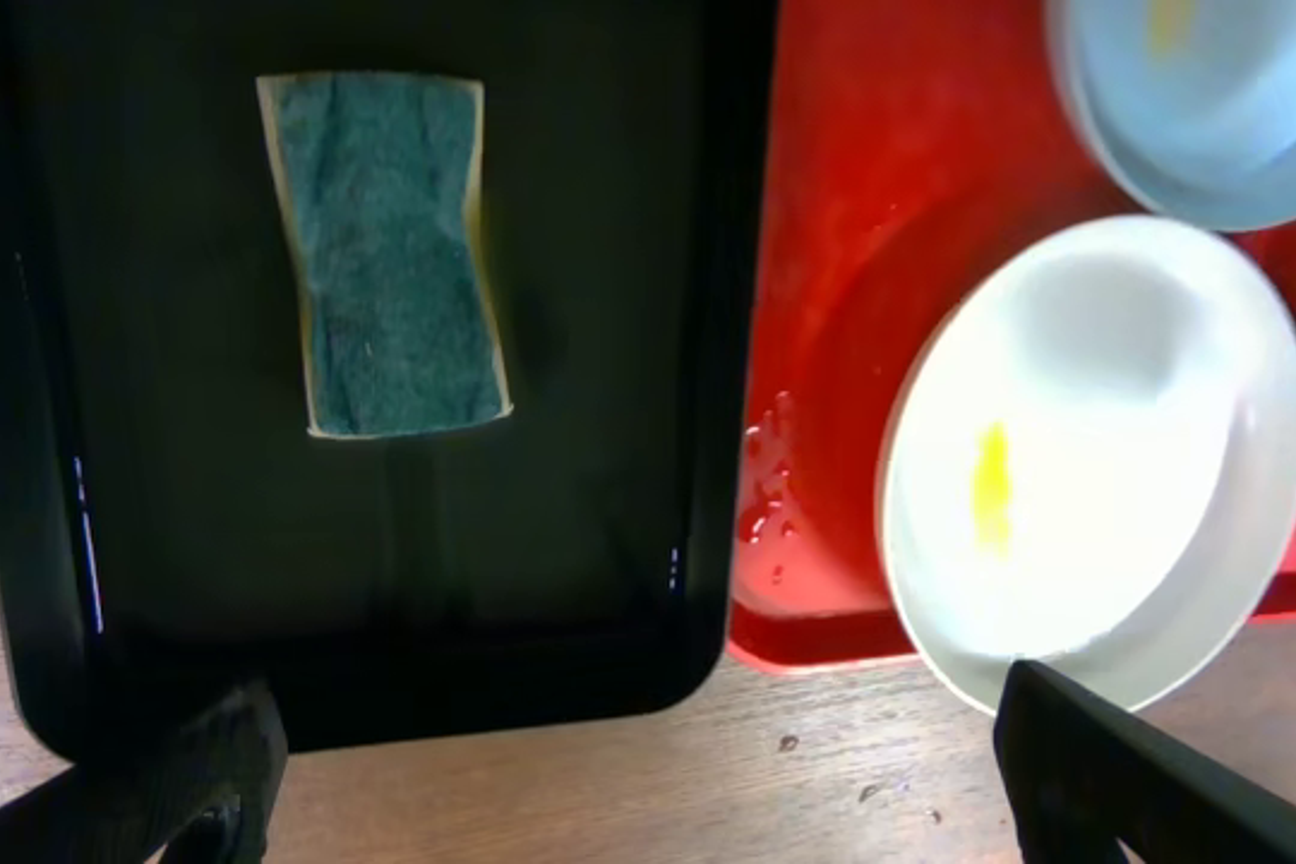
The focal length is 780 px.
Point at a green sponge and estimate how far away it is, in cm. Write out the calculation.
Position in the image: (385, 250)
Edge pixels: (369, 72), (401, 435)
Span in pixels = sqrt((401 - 369)^2 + (435 - 72)^2) = 364 px
Physical span: about 9.2 cm
Depth = focal length * physical span / span in pixels = 780 * 9.2 / 364 = 19.7 cm
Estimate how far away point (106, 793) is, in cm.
6.6
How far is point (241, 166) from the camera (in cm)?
20.7
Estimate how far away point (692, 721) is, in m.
0.30
